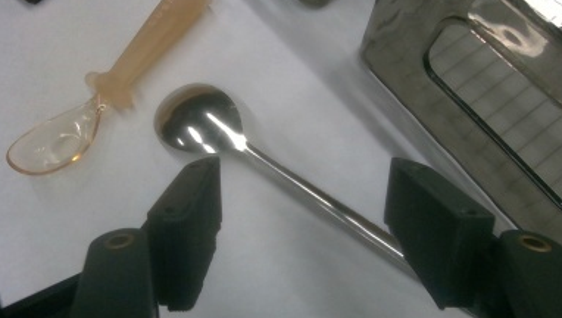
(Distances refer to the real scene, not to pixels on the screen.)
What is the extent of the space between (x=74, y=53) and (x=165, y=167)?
0.289 feet

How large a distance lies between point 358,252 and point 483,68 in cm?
9.7

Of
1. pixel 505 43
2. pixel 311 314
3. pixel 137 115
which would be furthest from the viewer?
pixel 137 115

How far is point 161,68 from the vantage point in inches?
6.77

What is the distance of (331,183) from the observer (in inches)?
6.05

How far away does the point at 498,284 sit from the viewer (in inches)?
2.45

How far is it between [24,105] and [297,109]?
0.145 metres

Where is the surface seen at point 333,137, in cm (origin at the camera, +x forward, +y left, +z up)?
(16.0, -2.6, 1.1)

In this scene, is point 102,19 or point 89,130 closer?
point 89,130

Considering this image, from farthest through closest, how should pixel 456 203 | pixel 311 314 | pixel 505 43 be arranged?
1. pixel 311 314
2. pixel 505 43
3. pixel 456 203

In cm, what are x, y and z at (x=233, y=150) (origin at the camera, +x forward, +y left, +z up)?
(15.9, 2.4, 0.4)

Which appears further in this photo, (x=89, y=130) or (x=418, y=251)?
(x=89, y=130)

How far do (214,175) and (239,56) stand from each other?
103 mm

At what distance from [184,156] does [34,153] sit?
0.234 feet

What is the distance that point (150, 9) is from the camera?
18.3 centimetres

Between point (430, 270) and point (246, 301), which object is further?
point (246, 301)

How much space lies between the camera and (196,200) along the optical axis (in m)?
0.075

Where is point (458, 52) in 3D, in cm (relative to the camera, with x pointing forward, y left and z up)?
(12.9, -7.1, 4.3)

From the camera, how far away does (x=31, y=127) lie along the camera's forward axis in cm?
16.3

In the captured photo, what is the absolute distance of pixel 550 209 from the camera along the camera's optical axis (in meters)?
0.122

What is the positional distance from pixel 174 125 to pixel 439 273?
0.428 ft

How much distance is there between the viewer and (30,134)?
0.148 m

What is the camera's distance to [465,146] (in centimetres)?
14.1
